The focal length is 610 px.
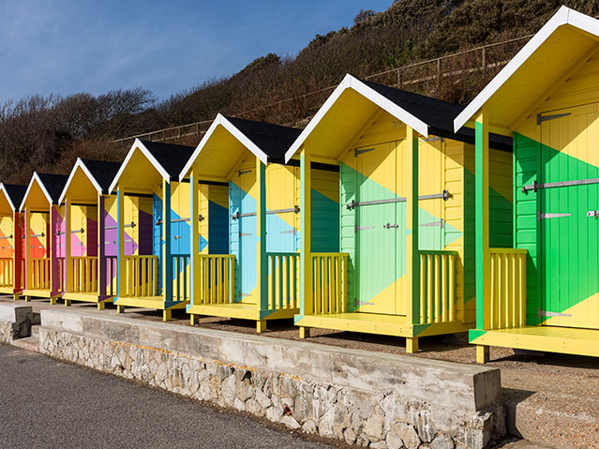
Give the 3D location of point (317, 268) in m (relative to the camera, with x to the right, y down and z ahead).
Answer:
(0.23, 0.56, 7.77)

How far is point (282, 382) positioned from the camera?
5.80 metres

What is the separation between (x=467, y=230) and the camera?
6.99 meters

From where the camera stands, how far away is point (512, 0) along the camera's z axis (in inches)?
832

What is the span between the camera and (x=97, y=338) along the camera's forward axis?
8.73m

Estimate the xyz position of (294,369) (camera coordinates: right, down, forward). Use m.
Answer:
(-0.04, 1.36, 5.71)

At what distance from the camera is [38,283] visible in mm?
15230

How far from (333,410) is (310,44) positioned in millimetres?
35001

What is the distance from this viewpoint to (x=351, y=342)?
7275 millimetres

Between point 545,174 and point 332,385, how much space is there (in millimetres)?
3074

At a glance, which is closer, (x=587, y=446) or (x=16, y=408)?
(x=587, y=446)

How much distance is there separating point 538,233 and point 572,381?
5.95ft

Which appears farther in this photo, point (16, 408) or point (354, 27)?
point (354, 27)

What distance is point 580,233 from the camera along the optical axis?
19.6ft

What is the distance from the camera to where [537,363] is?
5771 millimetres

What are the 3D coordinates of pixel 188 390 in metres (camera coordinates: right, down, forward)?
(-1.27, 1.91, 7.01)

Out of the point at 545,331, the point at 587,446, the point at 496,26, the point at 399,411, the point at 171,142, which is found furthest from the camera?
the point at 171,142

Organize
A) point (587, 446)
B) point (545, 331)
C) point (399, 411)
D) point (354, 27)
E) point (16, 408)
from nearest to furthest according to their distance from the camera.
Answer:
point (587, 446) < point (399, 411) < point (545, 331) < point (16, 408) < point (354, 27)

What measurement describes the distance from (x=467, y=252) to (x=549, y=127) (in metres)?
1.62

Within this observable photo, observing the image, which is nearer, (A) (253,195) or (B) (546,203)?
(B) (546,203)

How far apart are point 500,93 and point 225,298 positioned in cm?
559

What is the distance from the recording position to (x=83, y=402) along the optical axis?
280 inches

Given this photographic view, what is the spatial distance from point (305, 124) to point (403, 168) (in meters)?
12.0
